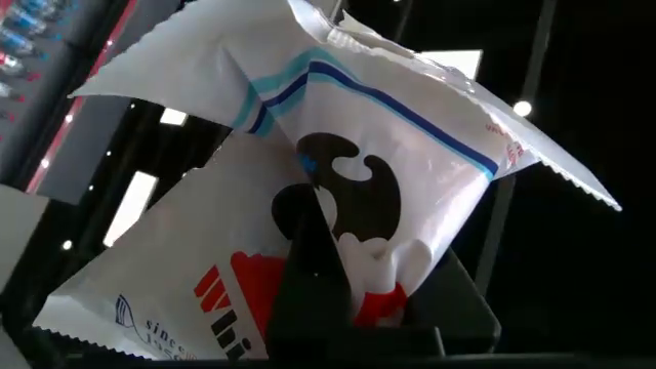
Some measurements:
The segment joining the surface at (243, 223) and the surface at (233, 215) has a length of 0.4 cm.
The surface at (275, 226) lies at roughly 11.0 cm from the camera.
The camera is separated from the surface at (233, 215) by 11.1 cm.
Seen from the camera, the surface at (243, 223) lies at a depth of 11.1 cm.
